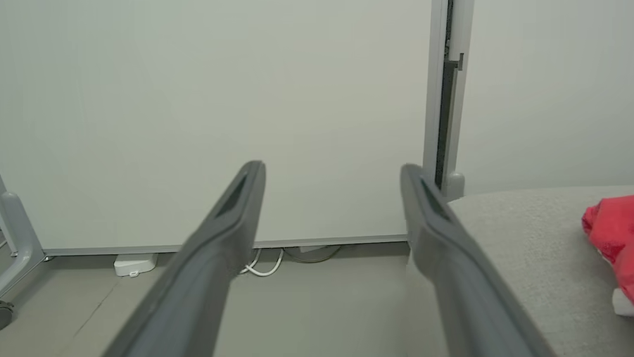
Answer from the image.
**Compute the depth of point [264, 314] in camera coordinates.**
Point [264, 314] sits about 760mm away.

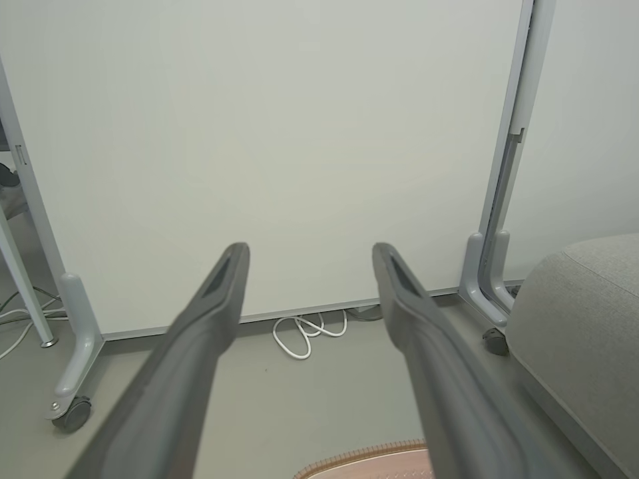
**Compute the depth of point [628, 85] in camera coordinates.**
Point [628, 85] sits about 729mm away.

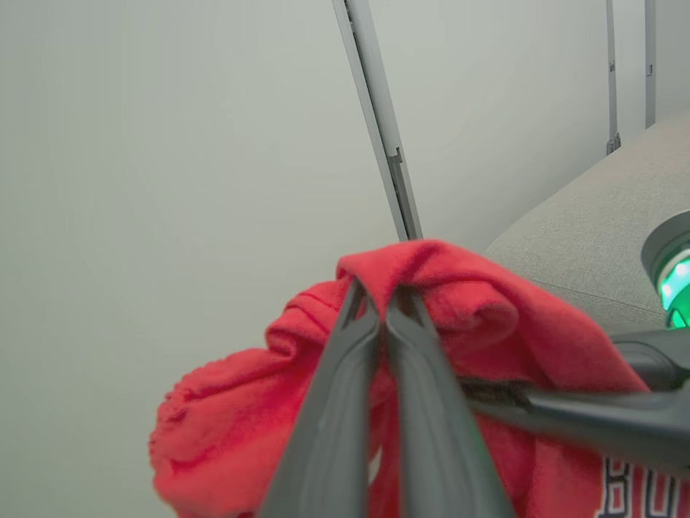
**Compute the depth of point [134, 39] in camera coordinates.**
Point [134, 39] sits about 491mm away.

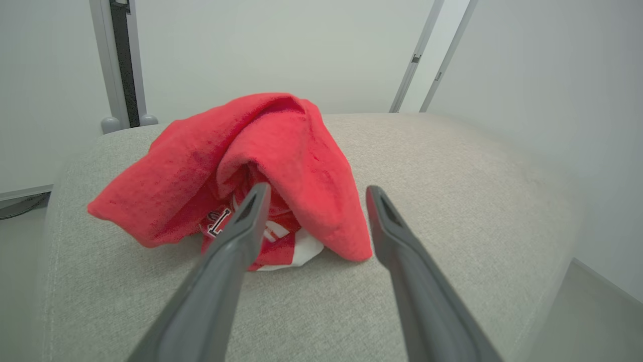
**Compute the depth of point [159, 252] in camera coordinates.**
Point [159, 252] sits about 201mm away.

